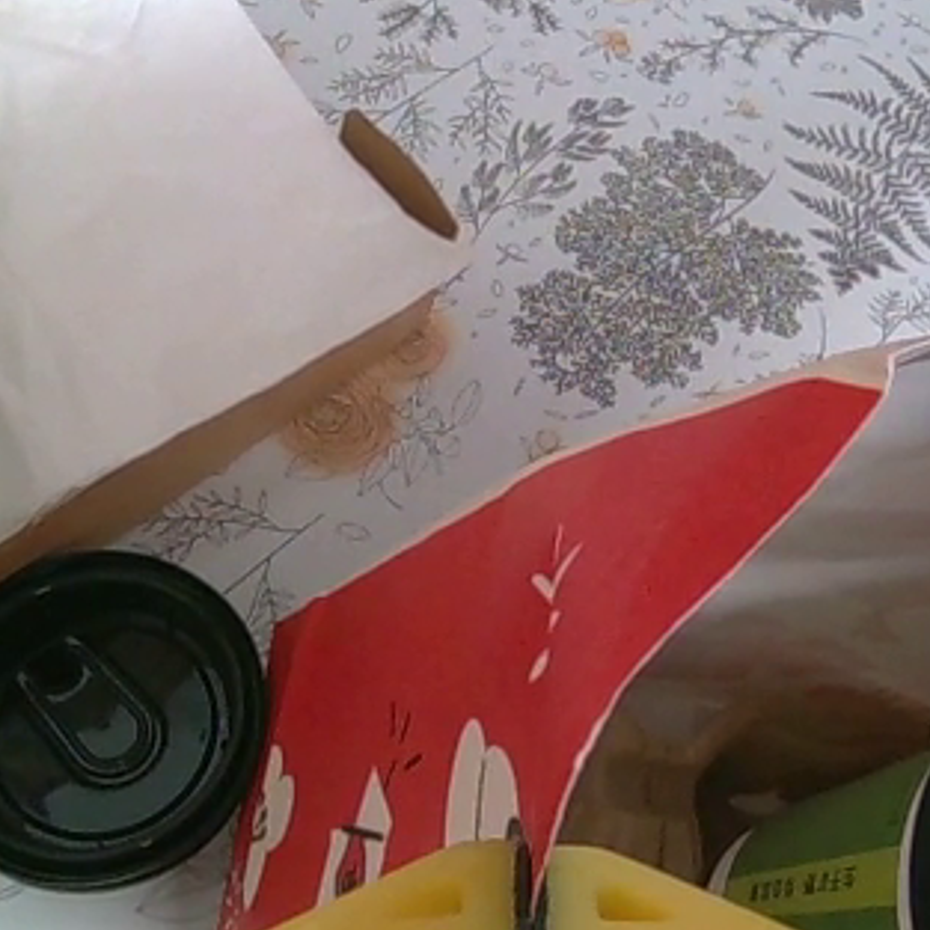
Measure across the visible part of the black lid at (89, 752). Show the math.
Real size ≈ 8.9 cm
Edges: (89, 554), (89, 886)
Apparent size = 886 - 554 = 332 px
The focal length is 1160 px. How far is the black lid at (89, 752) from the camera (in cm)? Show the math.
Depth = focal length · real size / apparent size = 1160 · 8.9 / 332 = 31.1 cm
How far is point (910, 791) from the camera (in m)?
0.231
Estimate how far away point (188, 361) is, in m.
0.335
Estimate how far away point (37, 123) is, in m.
0.365
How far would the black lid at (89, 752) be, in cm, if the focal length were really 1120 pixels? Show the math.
Depth = focal length · real size / apparent size = 1120 · 8.9 / 332 = 30.0 cm
